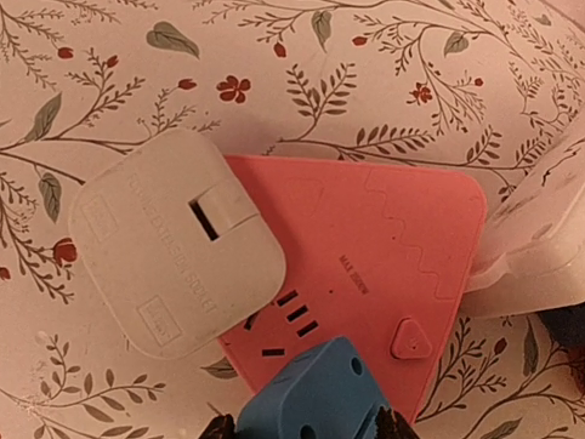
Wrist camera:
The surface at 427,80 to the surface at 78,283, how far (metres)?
0.214 metres

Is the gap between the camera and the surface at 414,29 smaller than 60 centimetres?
Yes

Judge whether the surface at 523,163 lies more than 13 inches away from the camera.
No

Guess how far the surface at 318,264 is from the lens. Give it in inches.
5.5 inches

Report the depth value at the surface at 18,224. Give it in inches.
6.1 inches

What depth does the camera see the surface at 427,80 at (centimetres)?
22.8 centimetres

